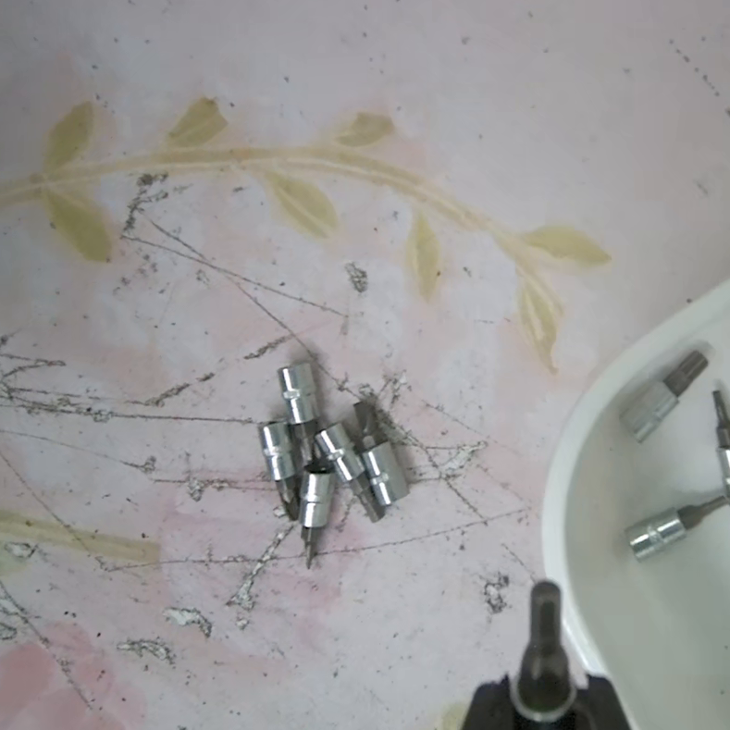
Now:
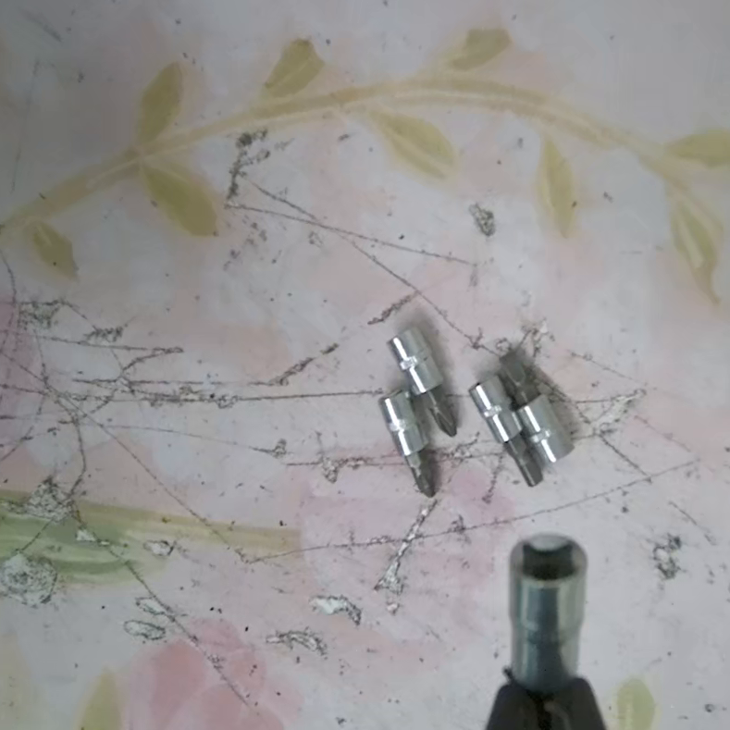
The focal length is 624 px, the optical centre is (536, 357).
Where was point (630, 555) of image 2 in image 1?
[464, 589]
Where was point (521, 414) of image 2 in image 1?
[364, 457]
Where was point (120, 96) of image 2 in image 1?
[31, 125]
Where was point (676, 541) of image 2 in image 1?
[505, 580]
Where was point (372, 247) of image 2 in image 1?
[254, 290]
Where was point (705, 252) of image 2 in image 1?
[546, 328]
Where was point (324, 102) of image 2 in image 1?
[223, 156]
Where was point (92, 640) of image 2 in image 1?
out of view
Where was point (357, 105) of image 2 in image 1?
[253, 163]
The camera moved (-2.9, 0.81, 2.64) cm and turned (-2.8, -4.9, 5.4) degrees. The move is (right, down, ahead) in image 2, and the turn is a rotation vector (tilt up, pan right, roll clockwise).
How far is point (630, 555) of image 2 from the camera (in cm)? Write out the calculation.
In image 1: (464, 589)
Lens distortion: small, but non-square pixels can throw off triangulation
Estimated depth ≈ 19.3 cm
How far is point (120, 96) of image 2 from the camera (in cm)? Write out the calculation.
In image 1: (31, 125)
Lens distortion: small, but non-square pixels can throw off triangulation
Estimated depth ≈ 19.6 cm
